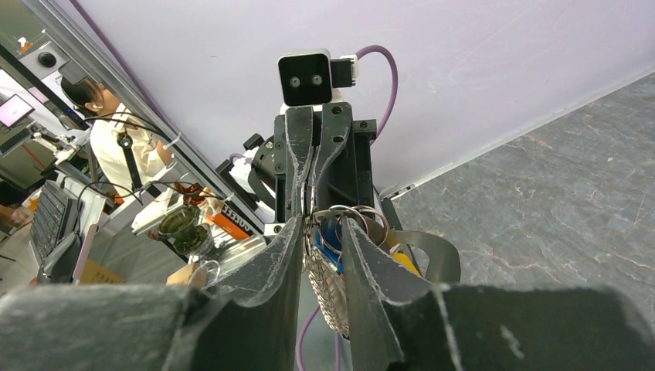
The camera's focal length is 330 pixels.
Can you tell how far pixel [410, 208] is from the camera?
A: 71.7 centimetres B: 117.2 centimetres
A
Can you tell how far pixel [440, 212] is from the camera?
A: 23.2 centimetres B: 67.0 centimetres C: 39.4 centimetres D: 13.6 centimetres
B
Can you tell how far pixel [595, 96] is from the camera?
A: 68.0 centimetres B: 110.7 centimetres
A
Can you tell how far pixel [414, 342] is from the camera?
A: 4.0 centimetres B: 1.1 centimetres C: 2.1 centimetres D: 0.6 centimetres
A
